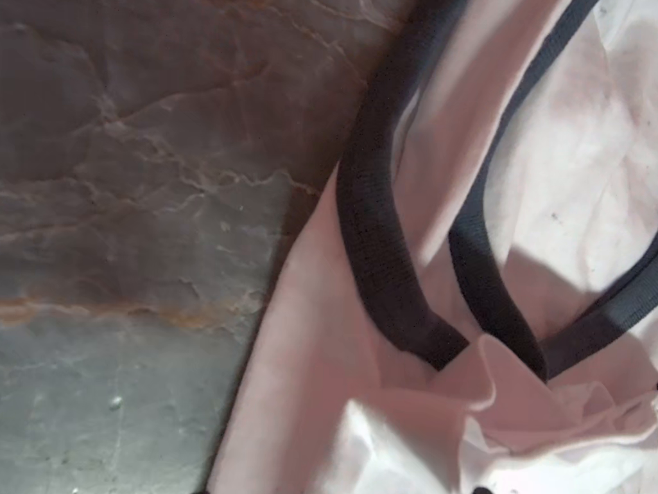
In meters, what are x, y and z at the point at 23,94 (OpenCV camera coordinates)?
(-0.073, -0.034, 0.108)

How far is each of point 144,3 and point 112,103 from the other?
0.99 inches

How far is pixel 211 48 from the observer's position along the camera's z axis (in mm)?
123

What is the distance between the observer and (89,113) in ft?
0.37

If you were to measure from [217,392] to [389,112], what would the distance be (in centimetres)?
9.9

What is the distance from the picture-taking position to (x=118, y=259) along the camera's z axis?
12.1 centimetres

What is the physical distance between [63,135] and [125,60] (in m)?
0.02

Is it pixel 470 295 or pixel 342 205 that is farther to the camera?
pixel 470 295

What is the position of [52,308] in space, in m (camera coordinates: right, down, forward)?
(-0.073, 0.016, 0.116)

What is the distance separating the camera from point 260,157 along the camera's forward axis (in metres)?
0.13

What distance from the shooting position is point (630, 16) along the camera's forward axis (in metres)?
0.18

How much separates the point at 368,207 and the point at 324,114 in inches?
1.23

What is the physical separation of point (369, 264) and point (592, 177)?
113 mm

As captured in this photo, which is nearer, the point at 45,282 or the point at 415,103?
the point at 45,282

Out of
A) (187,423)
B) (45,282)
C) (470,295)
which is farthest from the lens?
(470,295)

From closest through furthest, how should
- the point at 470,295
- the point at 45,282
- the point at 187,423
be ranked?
1. the point at 45,282
2. the point at 187,423
3. the point at 470,295

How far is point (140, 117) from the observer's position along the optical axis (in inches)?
4.66

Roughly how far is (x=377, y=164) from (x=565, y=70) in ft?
0.29

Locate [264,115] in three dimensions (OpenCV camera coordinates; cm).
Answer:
(-1.9, -3.6, 13.1)

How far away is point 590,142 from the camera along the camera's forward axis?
0.17m

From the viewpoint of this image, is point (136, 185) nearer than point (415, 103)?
Yes

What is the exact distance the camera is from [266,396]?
13.3 centimetres

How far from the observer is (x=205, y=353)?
0.439 ft
